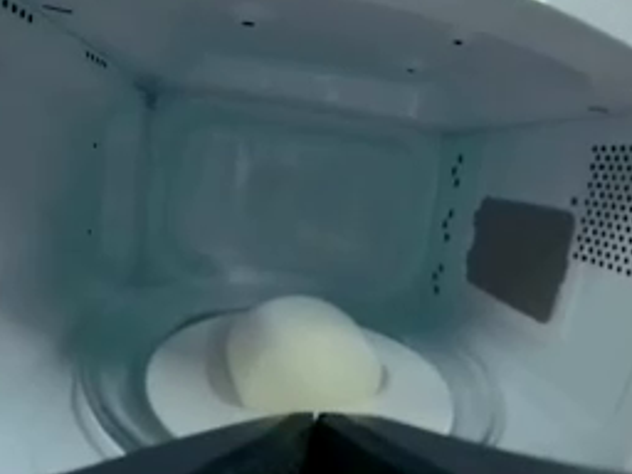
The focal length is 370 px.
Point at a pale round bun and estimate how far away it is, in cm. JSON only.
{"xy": [299, 351], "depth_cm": 16.6}
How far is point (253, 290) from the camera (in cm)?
35.1
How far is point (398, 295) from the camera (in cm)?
38.1
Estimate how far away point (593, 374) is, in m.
0.157
